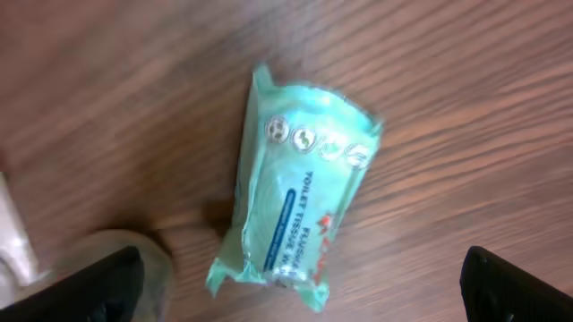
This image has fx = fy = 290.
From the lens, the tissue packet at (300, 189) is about 0.147 m away.
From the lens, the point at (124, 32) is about 0.146 m away.
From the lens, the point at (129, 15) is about 0.144 m away.
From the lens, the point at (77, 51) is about 0.147 m away.
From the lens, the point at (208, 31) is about 0.149 m away.
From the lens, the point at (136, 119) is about 0.158 m away.
